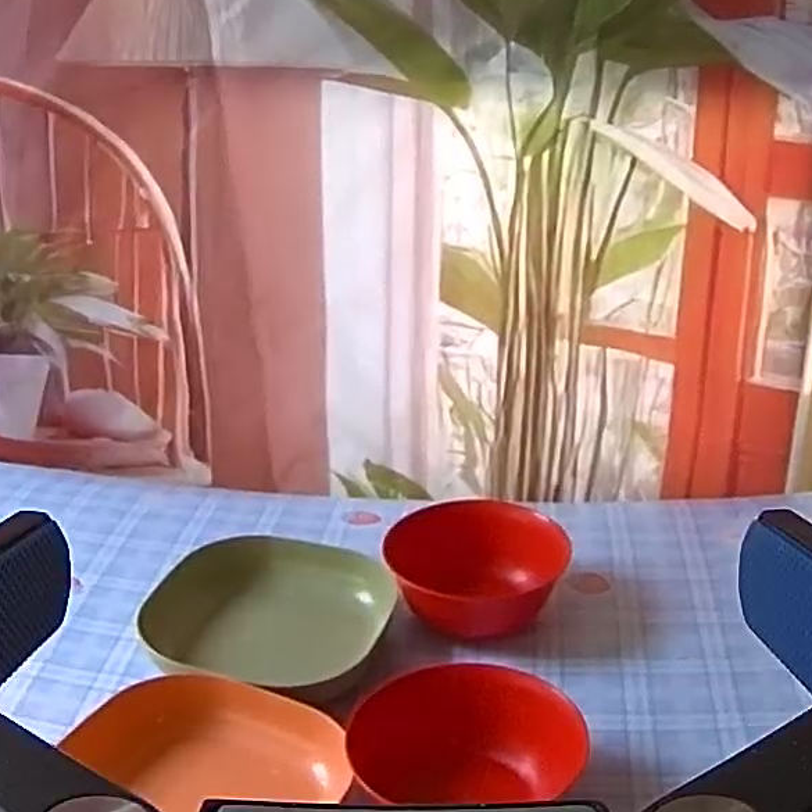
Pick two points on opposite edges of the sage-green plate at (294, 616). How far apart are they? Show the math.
True size: about 14.4 cm
Opposite edges: (154, 588), (381, 636)
Size in the image = sqrt((381 - 154)^2 + (636 - 588)^2) = 232 px
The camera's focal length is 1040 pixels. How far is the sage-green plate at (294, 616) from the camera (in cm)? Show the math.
Distance = focal length * true size / size in the image = 1040 * 14.4 / 232 = 64.6 cm
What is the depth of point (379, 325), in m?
0.852
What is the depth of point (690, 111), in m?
0.748
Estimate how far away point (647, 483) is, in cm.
83.3
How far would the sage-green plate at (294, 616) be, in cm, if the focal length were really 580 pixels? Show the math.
Distance = focal length * true size / size in the image = 580 * 14.4 / 232 = 36.0 cm
